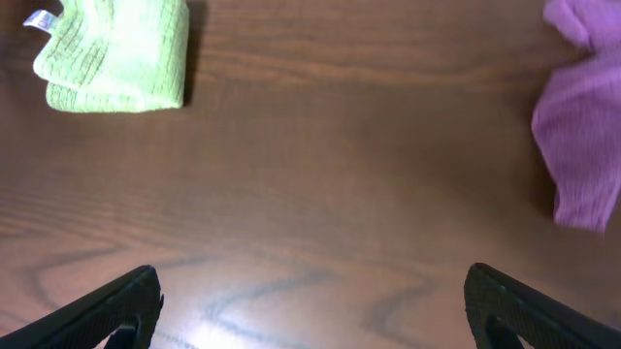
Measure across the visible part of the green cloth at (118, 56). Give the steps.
Actual size ≈ 14.6 cm
Endpoints: (37, 56), (185, 56)
Size in pixels = 185 − 37 = 148 px
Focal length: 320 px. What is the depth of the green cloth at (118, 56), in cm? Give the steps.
Depth = focal length × actual size / size in pixels = 320 × 14.6 / 148 = 31.6 cm
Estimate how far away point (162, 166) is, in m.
0.32
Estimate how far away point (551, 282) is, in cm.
24.4
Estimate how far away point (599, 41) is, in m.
0.27
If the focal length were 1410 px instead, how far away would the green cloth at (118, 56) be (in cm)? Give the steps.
Depth = focal length × actual size / size in pixels = 1410 × 14.6 / 148 = 139.1 cm
